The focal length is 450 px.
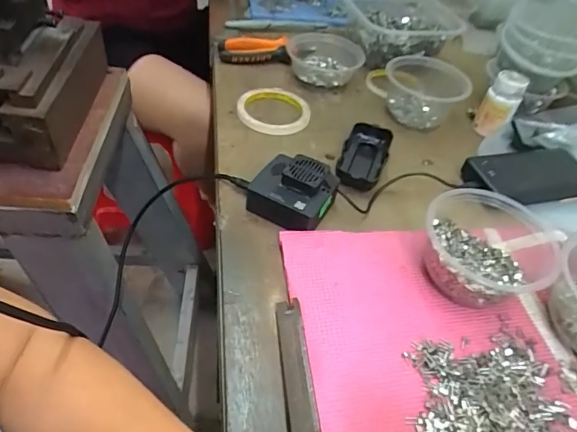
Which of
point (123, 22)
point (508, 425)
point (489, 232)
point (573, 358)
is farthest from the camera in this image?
point (123, 22)

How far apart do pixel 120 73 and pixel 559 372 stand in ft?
2.19

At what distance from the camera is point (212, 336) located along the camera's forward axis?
1.11 m

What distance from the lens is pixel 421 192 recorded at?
20.79 inches

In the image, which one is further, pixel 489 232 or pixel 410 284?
pixel 489 232

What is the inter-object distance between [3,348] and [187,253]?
74.5cm

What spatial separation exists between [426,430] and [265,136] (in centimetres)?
37.4

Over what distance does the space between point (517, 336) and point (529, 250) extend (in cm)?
10.7

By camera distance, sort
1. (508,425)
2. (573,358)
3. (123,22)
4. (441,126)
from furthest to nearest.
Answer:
(123,22), (441,126), (573,358), (508,425)

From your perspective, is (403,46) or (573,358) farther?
(403,46)

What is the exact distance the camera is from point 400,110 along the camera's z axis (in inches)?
24.94

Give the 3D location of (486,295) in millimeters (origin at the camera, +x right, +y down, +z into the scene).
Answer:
(167, 67, 377)

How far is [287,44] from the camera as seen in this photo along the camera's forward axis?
0.68 m

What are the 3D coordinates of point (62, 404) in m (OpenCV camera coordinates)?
(-0.136, 0.114, 0.271)

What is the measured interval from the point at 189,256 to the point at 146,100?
357 mm

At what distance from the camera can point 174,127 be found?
837 mm

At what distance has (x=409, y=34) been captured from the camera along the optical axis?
0.65m

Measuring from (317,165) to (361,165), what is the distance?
0.14 metres

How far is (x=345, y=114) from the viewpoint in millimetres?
613

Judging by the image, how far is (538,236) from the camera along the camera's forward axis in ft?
1.58

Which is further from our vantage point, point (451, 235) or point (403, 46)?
point (403, 46)

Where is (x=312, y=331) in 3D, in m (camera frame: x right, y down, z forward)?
(0.020, 0.098, 0.383)

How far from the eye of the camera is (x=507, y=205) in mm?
438
